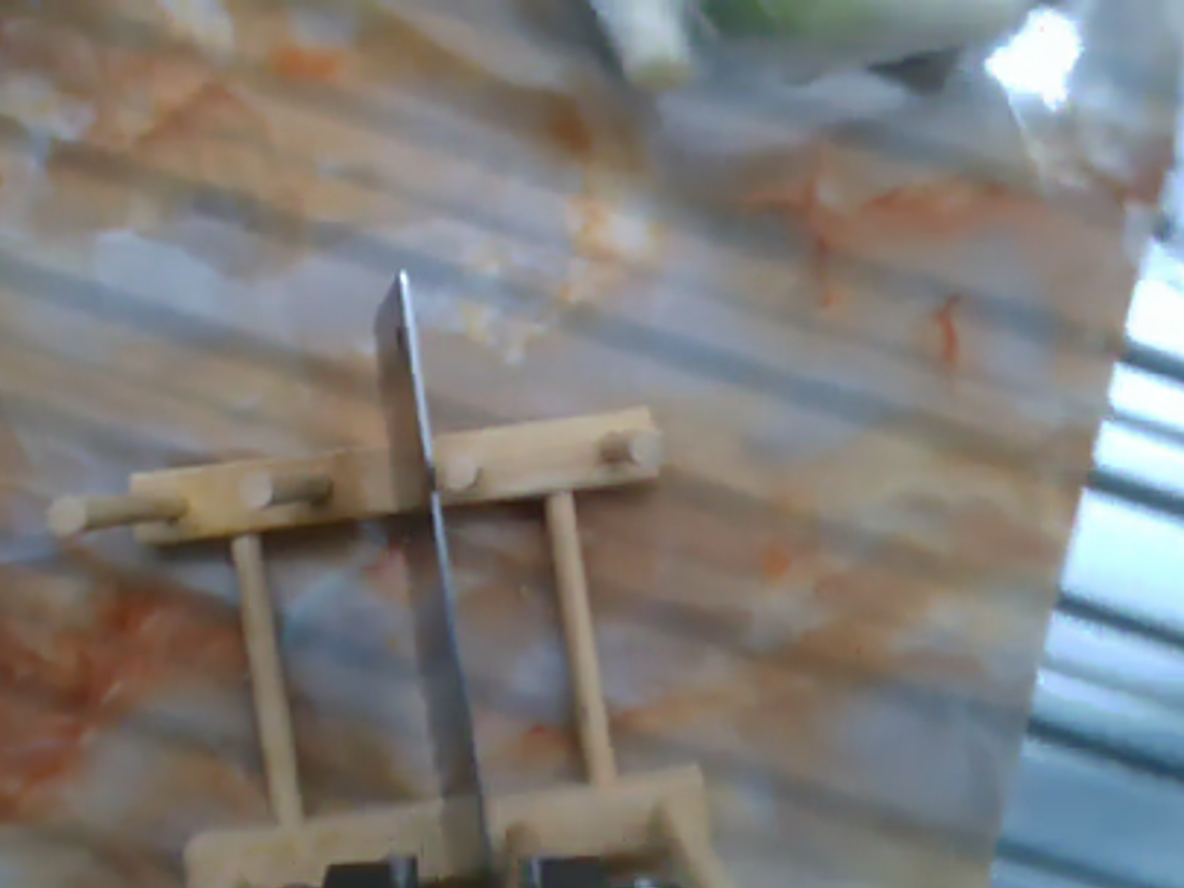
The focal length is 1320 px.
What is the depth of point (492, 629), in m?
0.395
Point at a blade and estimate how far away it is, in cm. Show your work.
Location: (401, 366)
Opposite edges: (388, 295), (470, 868)
Size in pixels = √((470 − 388)² + (868 − 295)²) = 579 px
True size ≈ 17.0 cm
Depth = focal length × true size ÷ size in pixels = 1320 × 17.0 ÷ 579 = 38.8 cm
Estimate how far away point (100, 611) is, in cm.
39.6
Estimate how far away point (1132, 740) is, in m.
0.397
